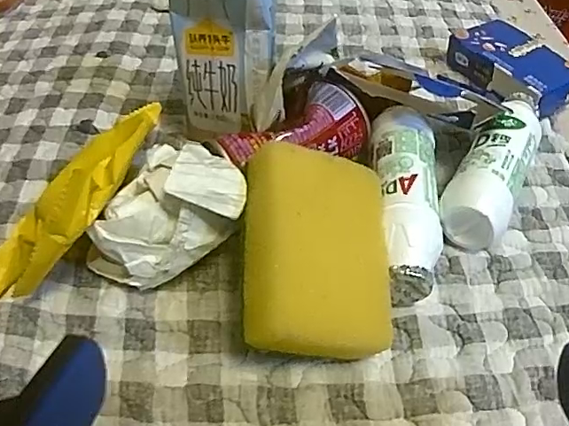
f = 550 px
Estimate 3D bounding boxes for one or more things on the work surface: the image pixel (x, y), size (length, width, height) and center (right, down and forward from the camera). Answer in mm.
1. yellow sponge: [316, 283]; [77, 59, 63]; [13, 23, 229] mm
2. crumpled white paper: [185, 201]; [58, 53, 60]; [-51, 11, 241] mm

